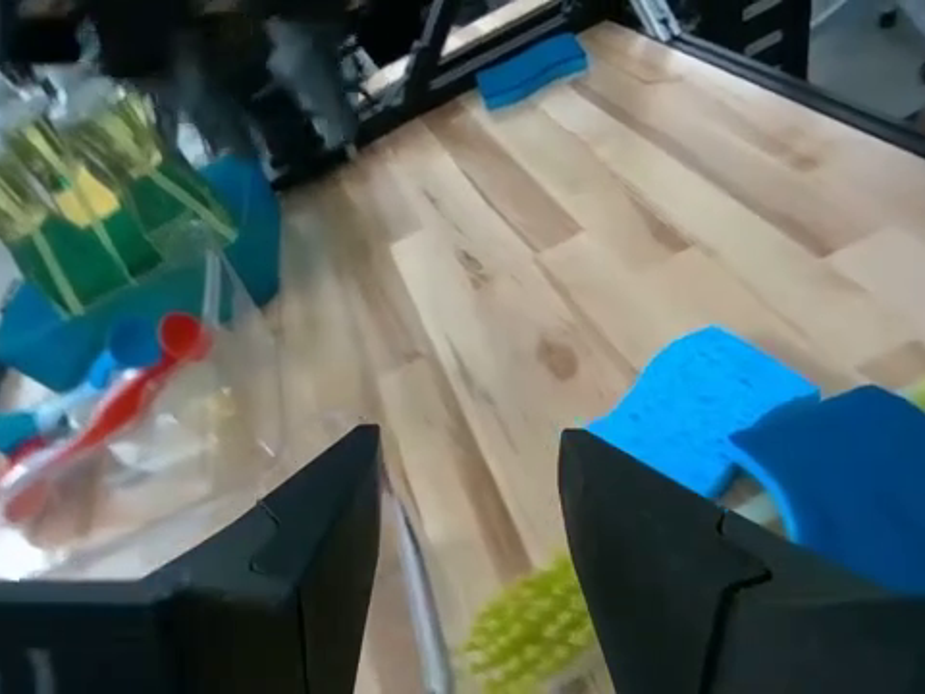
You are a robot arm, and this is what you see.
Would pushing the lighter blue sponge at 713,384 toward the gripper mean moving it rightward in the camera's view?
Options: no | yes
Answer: no
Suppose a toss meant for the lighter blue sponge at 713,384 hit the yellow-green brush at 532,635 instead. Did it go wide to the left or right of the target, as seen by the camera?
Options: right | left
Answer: left
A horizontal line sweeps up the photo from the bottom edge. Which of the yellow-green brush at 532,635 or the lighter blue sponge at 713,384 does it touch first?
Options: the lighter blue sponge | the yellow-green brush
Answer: the yellow-green brush
